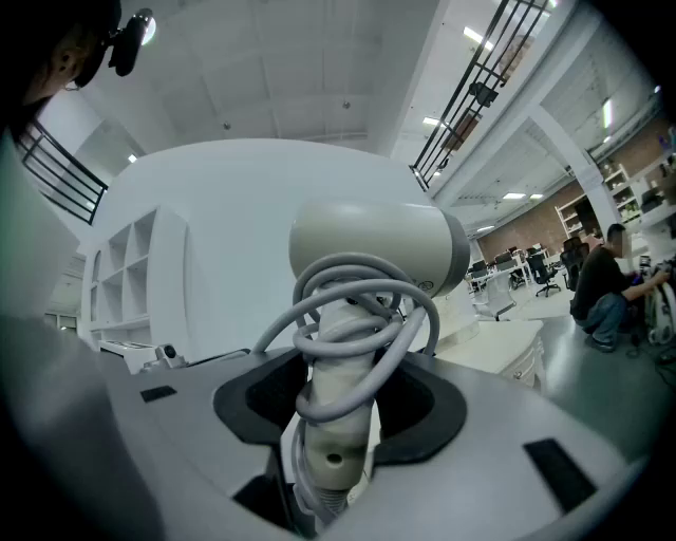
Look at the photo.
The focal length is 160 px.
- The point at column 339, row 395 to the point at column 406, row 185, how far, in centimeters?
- 125.7 cm.
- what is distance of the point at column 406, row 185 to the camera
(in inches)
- 40.4 in.
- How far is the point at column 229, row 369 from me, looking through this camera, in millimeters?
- 61 mm.
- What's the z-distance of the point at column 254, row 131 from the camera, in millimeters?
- 2771 mm.
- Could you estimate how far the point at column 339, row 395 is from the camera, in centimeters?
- 7.9 cm.
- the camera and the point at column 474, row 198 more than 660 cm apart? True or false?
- False.
